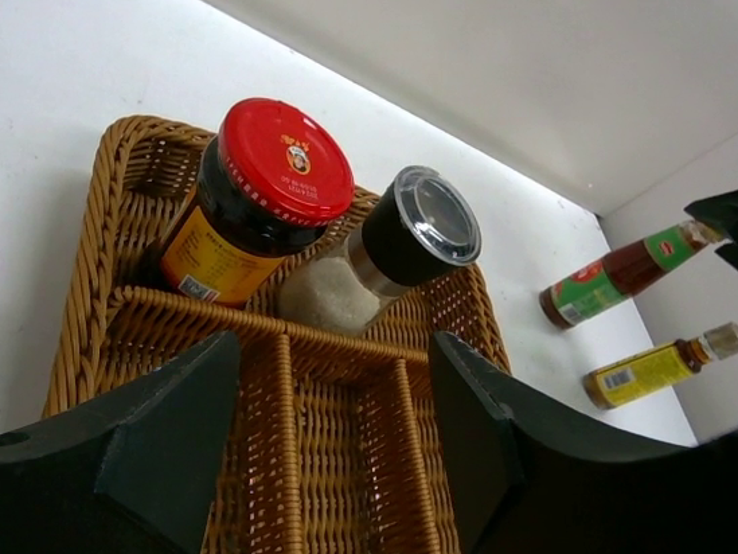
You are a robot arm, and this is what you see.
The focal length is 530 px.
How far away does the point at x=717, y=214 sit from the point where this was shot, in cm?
I'd estimate 45.1 centimetres.
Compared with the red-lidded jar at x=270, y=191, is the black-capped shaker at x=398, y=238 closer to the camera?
no
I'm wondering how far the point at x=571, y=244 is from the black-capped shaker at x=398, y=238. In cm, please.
Just about 55.3 centimetres.
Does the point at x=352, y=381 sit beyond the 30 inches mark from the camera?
no
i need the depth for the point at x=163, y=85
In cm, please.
It's 40.7 centimetres away.
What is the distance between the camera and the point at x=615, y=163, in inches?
That's 32.4 inches.
